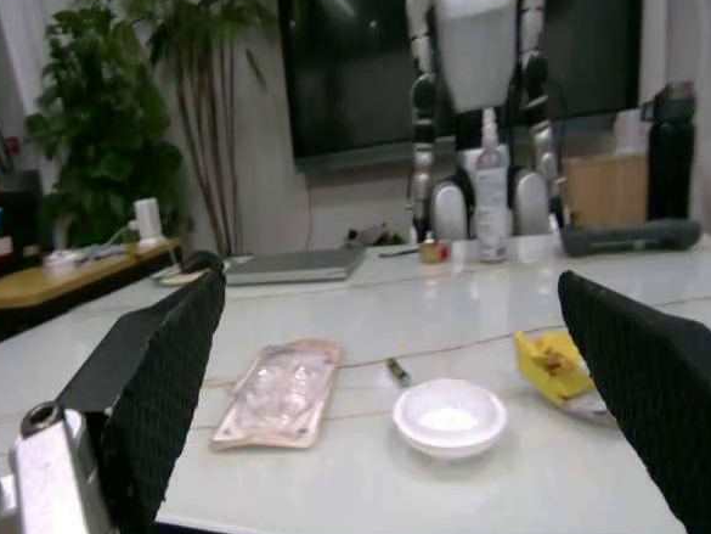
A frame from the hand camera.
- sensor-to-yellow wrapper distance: 34.2 centimetres.
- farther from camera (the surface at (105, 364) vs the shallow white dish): The shallow white dish.
